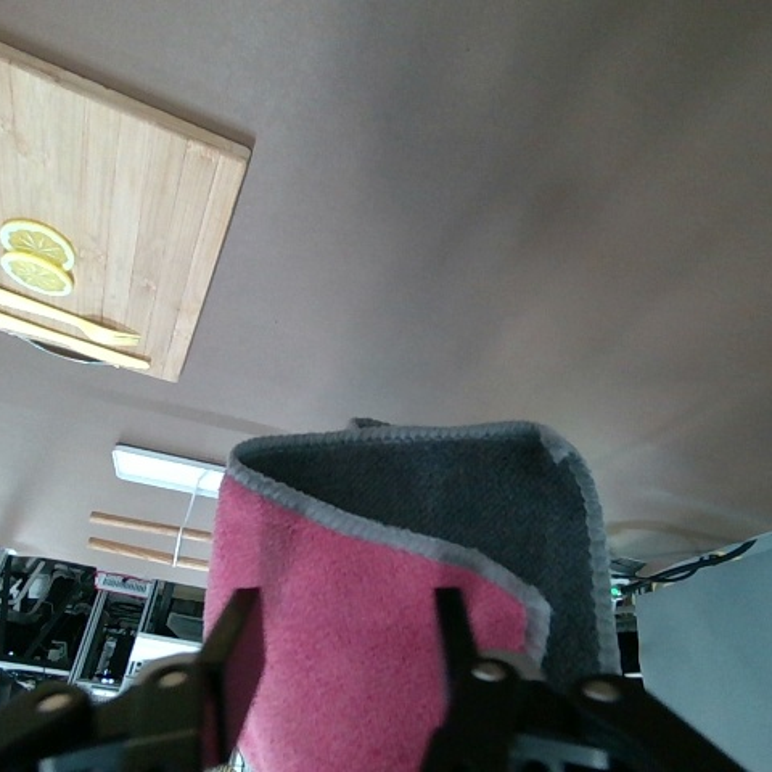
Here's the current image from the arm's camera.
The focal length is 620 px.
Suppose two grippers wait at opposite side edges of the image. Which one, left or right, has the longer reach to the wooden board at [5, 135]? Right
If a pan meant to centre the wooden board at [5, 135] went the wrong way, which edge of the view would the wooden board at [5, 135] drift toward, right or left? Left
